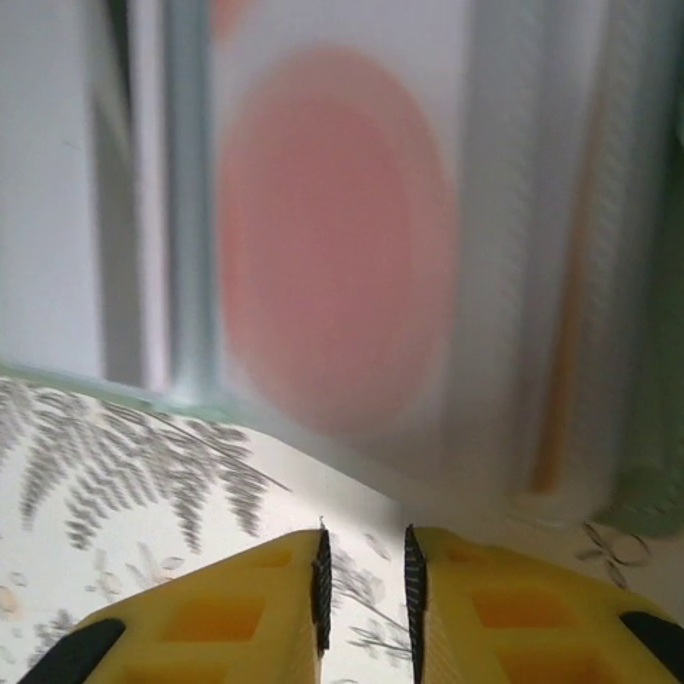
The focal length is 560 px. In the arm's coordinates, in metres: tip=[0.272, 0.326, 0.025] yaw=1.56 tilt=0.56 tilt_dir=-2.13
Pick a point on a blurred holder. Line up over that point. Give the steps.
Blurred holder: at (60, 200)
Where the gripper would land: (395, 525)
Offset right in the picture ≈ -0.073 m
Offset up in the picture ≈ 0.062 m
Picture right, in the arm's axes = (cos(yaw), sin(yaw)) = (cos(1.56), sin(1.56)) = (0.011, 1.000)
Picture up, in the arm's axes = (-sin(yaw), cos(yaw)) = (-1.000, 0.011)
Move = offset right * picture right + offset up * picture up = -0.073 * (0.011, 1.000) + 0.062 * (-1.000, 0.011) = (-0.063, -0.072) m
Target = tip + move = (0.272, 0.326) + (-0.063, -0.072) = (0.209, 0.254) m
Distance to move = sqrt((-0.063)^2 + (-0.072)^2) = 0.096 m
Already lined up (within 0.02 m)? 0.096 >= 0.02, so no
